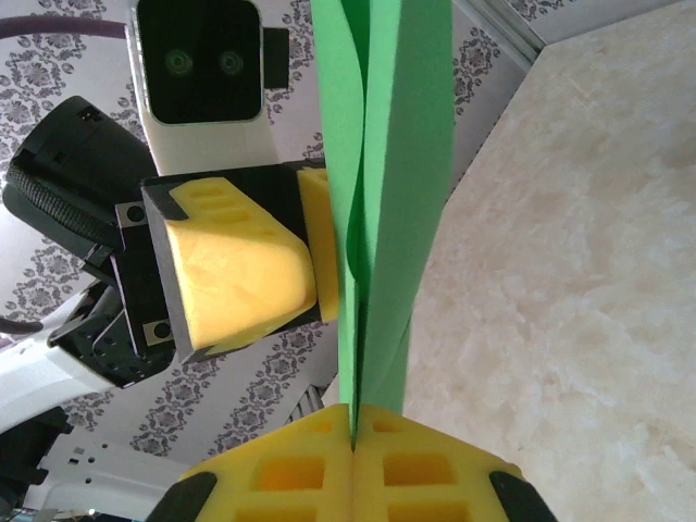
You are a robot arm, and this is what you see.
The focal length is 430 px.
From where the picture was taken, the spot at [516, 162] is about 0.61 m away.
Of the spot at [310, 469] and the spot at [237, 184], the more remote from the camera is the spot at [237, 184].
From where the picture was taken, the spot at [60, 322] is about 0.28 m away.
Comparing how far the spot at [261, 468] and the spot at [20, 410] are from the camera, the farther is the spot at [20, 410].
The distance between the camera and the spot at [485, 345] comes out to 0.48 m.
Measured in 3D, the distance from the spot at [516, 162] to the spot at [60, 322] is 0.57 m.
